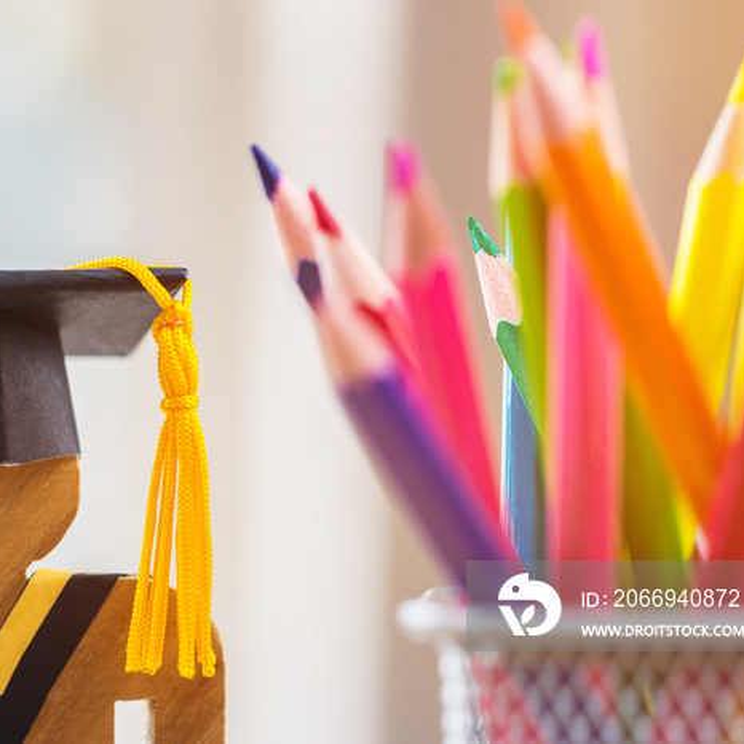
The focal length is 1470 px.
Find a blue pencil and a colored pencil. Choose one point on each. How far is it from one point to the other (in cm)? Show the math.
Blue pencil: pixel (409, 444), depth ≈ 15.9 cm
Colored pencil: pixel (641, 451), depth ≈ 17.1 cm
Difference in the image plane ≈ 2.9 cm
Depth difference = 17.1 - 15.9 = 1.2 cm
Total distance = sqrt(difference in the image plane^2 + depth difference^2) = sqrt(2.9^2 + 1.2^2) = 3.1 cm
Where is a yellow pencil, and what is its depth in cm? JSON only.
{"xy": [719, 230], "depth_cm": 18.2}
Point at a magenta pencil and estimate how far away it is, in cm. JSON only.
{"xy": [436, 312], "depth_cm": 17.0}
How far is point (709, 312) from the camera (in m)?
0.182
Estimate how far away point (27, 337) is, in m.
0.262
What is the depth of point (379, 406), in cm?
15.7
